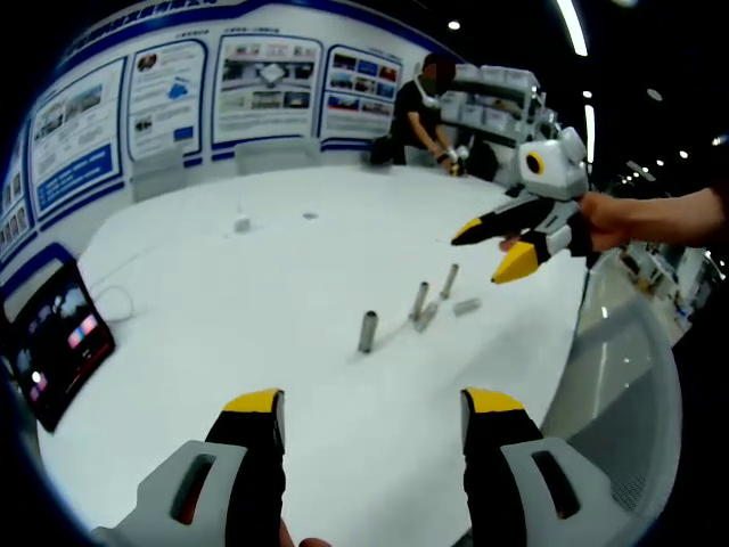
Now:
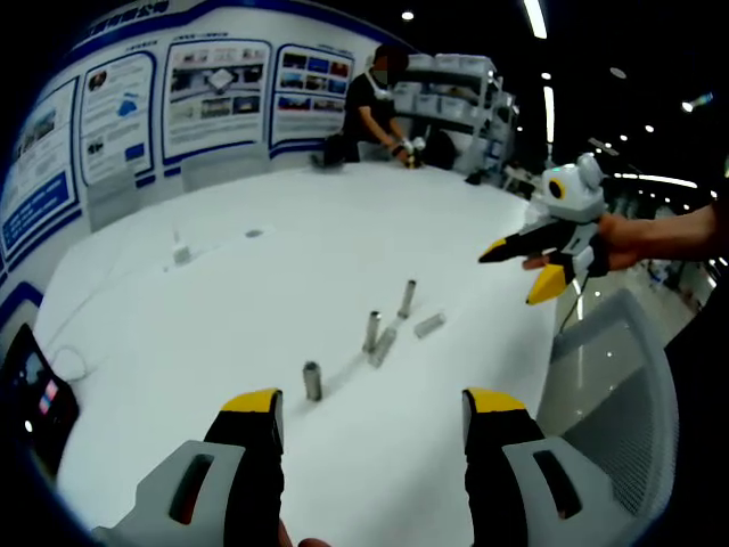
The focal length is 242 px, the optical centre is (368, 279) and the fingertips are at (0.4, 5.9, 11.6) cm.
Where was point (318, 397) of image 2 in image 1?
[368, 349]
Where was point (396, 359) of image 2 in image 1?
[437, 329]
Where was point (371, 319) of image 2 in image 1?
[421, 289]
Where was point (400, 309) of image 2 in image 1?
[442, 290]
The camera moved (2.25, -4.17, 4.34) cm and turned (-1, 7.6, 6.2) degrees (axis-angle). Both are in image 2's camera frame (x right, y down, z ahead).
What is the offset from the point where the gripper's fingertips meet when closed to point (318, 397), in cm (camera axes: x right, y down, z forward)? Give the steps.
In image 1: (368, 349)
Lens distortion: too large to triangulate
Estimated depth ≈ 21.5 cm
Right of the camera ≈ -5.0 cm
Down from the camera ≈ 11.6 cm
Offset = (right, down, depth) − fingertips = (-5.0, 11.6, 21.5) − (0.4, 5.9, 11.6) = (-5.4, 5.7, 9.9) cm
Is that point where the fingertips would close? no
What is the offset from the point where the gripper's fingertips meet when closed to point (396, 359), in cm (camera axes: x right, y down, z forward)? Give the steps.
In image 1: (437, 329)
Lens distortion: small
With the camera's turn undone = (437, 329) rotated by (1, -7.6, -6.2) degrees = (408, 317)
Parallax in y = 317 − 359 = -42 px
Pixels from centre = 317 − 279 = 38 px
Depth = (focal length × move down − pixels from centre × move ahead) ÷ parallax = (242 × (-4.17) − 38 × 4.34) ÷ (-42) = (-1009.14 − 164.92) ÷ (-42) = -1174.06 ÷ (-42) = 28.0 cm
Right of the camera ≈ 3.4 cm
Down from the camera ≈ 9.7 cm
Offset = (right, down, depth) − fingertips = (3.4, 9.7, 28.0) − (0.4, 5.9, 11.6) = (3.0, 3.8, 16.4) cm
Is that point where the fingertips would close? no
